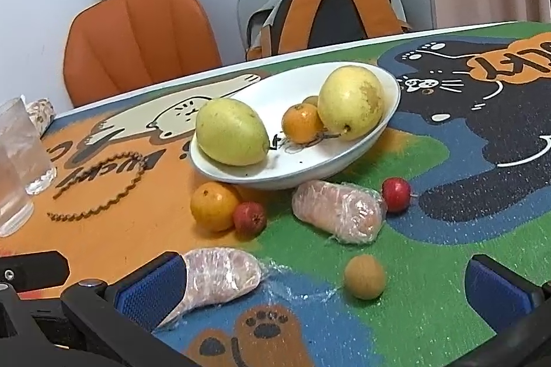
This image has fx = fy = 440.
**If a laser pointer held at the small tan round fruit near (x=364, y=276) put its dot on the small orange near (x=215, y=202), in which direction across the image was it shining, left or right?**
Left

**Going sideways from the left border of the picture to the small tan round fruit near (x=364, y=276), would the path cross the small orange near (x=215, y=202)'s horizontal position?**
Yes

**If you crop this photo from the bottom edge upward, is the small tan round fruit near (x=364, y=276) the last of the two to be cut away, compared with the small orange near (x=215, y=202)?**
No

